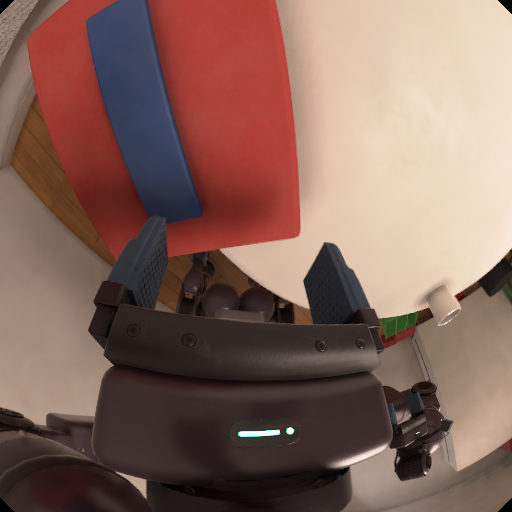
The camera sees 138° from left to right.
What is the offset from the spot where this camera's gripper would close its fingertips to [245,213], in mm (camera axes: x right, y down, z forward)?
(-1, -36, 54)

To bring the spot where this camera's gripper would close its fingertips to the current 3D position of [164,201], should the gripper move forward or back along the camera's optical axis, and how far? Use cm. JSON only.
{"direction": "forward", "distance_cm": 2.9}

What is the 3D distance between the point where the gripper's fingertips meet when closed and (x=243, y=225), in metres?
0.07

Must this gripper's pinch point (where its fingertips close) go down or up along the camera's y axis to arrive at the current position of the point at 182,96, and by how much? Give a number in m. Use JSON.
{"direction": "up", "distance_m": 0.110}

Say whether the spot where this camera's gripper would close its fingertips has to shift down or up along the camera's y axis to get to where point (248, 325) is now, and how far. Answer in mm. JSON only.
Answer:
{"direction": "down", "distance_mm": 24}

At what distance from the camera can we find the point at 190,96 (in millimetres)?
115

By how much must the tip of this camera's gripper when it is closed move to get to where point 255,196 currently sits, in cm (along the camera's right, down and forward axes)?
(0.8, -4.8, 4.3)

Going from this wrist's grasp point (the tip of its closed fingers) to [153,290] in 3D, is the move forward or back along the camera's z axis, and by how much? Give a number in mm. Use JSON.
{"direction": "back", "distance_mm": 30}

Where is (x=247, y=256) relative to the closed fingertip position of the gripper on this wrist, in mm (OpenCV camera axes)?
(-4, 3, 172)

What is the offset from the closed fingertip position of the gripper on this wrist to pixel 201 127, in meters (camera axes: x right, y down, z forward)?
(-0.032, -0.092, 0.001)

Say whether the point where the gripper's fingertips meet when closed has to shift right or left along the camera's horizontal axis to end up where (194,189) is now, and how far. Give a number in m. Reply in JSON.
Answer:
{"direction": "left", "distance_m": 0.040}

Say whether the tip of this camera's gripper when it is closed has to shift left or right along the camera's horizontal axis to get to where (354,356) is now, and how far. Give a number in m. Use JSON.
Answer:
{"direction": "right", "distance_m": 0.043}

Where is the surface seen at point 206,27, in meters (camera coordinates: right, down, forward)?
(-0.033, -0.151, 0.079)

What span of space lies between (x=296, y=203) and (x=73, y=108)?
219 mm

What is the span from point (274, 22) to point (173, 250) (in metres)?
0.22

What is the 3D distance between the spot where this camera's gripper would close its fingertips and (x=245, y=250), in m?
0.16

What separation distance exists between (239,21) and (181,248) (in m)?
0.21

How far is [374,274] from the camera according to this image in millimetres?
348

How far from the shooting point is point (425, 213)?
0.26 metres

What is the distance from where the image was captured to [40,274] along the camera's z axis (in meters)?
0.79
